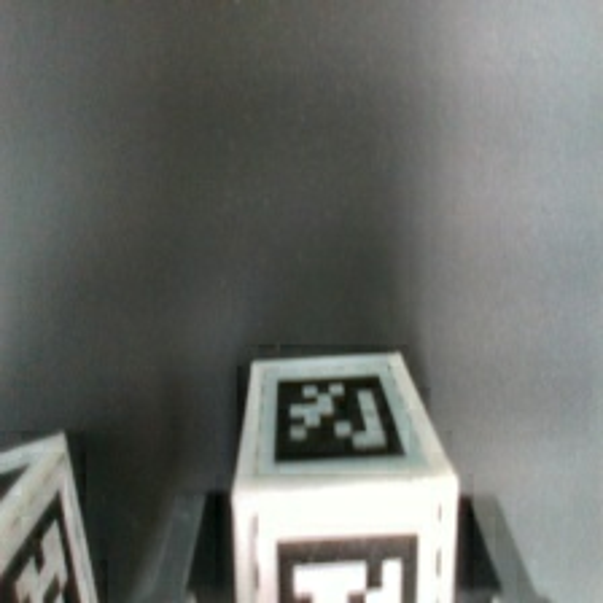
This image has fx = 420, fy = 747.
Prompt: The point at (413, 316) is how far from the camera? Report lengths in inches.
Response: The depth is 3.5 inches.

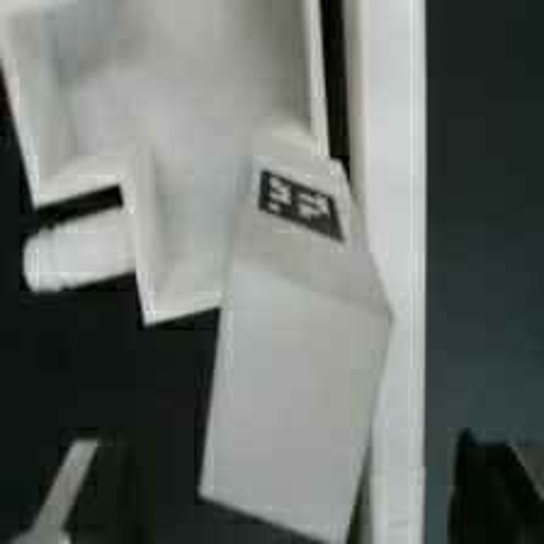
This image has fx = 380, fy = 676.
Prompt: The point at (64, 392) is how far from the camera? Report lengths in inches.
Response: The depth is 7.0 inches.

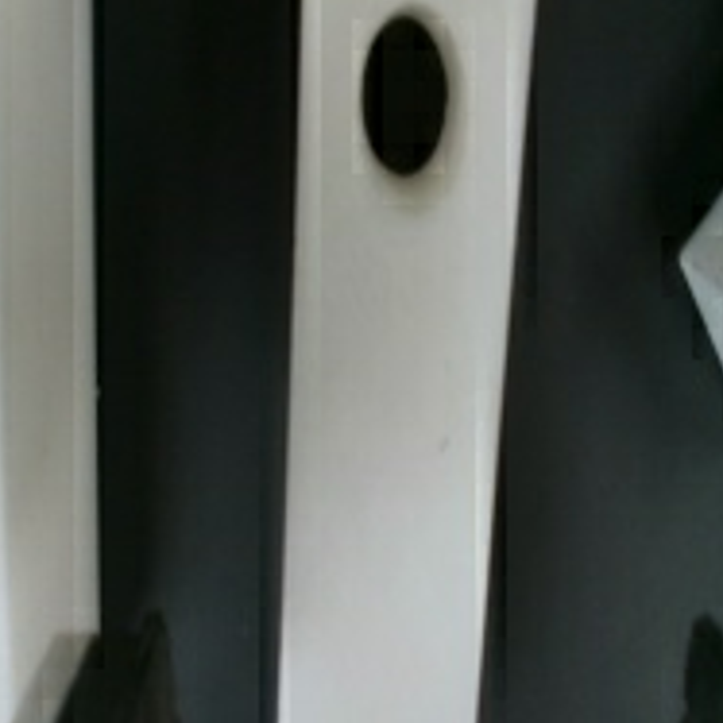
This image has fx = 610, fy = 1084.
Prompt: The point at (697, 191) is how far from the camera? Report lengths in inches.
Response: The depth is 4.4 inches.

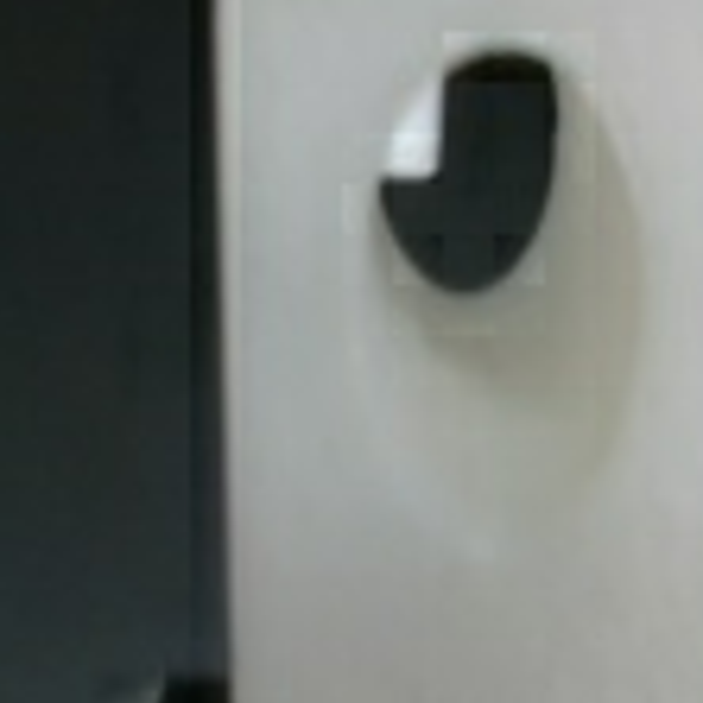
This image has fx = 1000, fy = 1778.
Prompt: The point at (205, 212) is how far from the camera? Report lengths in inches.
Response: The depth is 8.8 inches.

